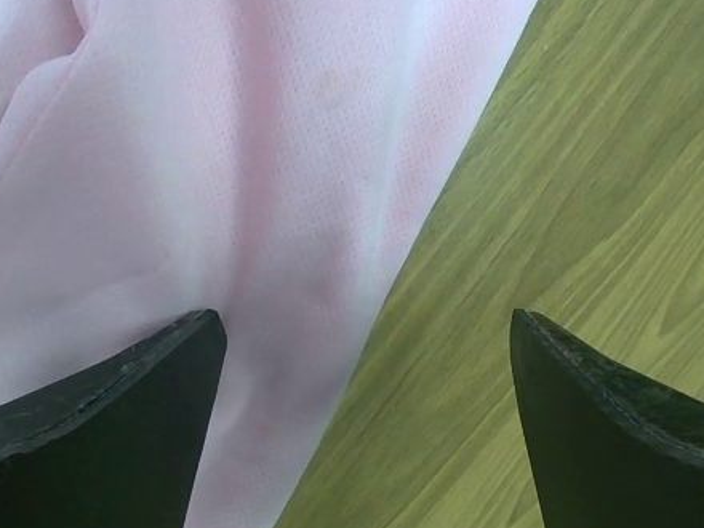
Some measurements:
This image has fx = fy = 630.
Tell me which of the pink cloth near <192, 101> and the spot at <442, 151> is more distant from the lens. the spot at <442, 151>
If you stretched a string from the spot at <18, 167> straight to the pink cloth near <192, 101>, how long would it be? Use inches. about 1.4 inches
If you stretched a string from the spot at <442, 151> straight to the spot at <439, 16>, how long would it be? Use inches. about 1.3 inches
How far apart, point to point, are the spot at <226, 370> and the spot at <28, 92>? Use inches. about 2.9 inches
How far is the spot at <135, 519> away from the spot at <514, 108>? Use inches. about 5.4 inches
